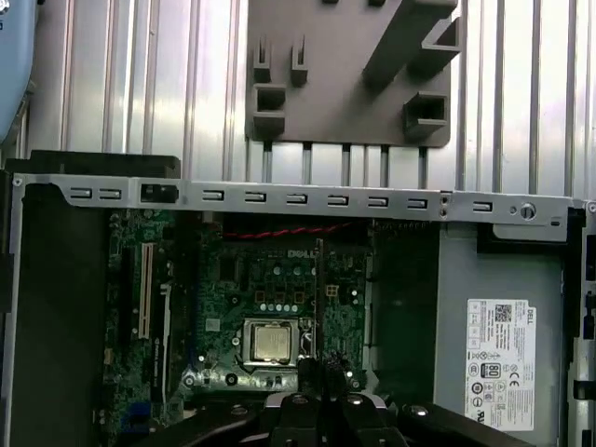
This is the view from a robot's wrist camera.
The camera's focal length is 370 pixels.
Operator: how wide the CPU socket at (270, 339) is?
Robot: about 5.2 cm
